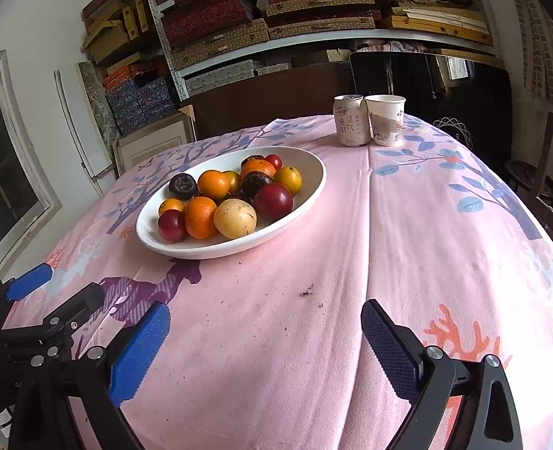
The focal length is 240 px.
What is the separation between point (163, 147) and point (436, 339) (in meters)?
1.458

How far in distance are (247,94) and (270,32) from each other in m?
0.362

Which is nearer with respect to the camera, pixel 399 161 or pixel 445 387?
pixel 445 387

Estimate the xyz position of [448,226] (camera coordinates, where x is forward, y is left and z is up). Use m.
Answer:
(0.194, -0.172, 0.001)

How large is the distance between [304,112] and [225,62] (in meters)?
0.531

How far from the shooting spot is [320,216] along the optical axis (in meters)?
0.263

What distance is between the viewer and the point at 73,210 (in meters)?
1.038

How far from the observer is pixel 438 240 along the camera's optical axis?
0.186 metres

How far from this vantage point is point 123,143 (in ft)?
4.159

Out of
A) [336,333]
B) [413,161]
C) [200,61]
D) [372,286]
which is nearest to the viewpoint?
[336,333]

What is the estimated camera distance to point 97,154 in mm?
1204

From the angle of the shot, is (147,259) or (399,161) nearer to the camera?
(147,259)

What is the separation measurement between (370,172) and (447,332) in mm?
239

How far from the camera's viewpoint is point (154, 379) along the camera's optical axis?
142mm

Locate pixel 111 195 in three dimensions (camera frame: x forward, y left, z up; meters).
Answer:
(0.507, 0.420, 0.080)

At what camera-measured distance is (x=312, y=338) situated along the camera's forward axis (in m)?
0.152

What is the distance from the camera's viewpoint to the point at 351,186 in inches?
11.64

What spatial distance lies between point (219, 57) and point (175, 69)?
265mm

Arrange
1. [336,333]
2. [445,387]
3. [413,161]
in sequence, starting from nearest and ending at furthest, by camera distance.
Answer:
1. [445,387]
2. [336,333]
3. [413,161]

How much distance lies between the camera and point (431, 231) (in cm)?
19.7

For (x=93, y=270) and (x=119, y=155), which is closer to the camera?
(x=93, y=270)

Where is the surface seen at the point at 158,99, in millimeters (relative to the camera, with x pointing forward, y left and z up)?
(1214, 722, 793)

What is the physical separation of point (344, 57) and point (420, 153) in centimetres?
103.1
